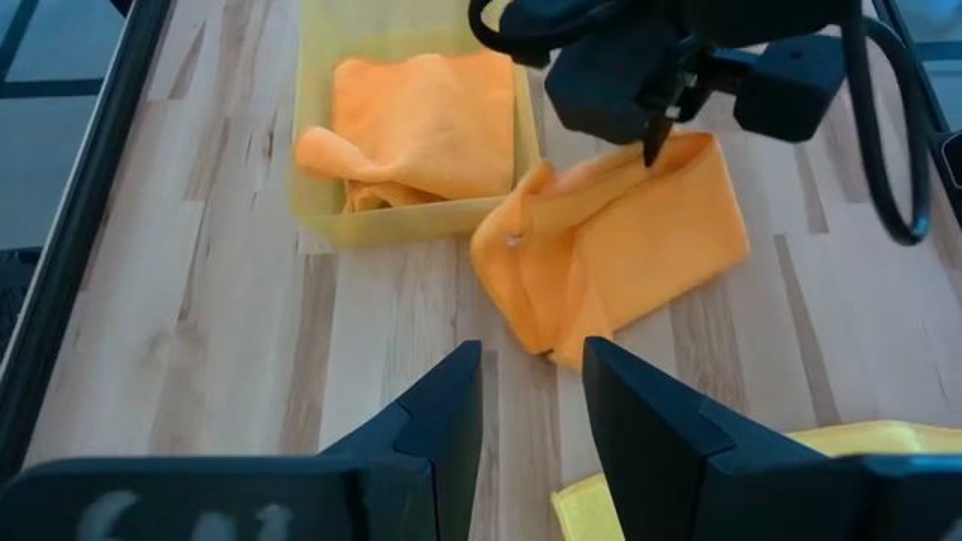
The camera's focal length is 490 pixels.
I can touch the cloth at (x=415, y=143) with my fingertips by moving 6.3 centimeters left, 2.4 centimeters up and 27.8 centimeters forward.
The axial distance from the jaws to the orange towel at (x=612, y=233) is 24.5 centimeters.
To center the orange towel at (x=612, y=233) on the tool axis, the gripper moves 8.1 centimeters right and 3.6 centimeters down.
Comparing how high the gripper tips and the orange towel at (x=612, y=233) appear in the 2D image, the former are lower.
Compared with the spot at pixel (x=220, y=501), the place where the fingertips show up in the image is higher.
